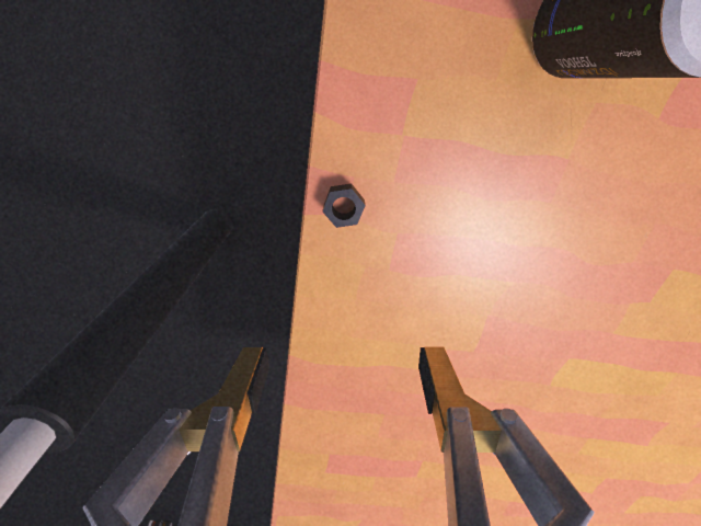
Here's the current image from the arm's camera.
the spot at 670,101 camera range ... 268mm
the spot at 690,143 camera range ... 283mm
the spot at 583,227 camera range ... 318mm
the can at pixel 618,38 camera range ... 171mm
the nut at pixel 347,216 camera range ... 299mm
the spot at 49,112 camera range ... 865mm
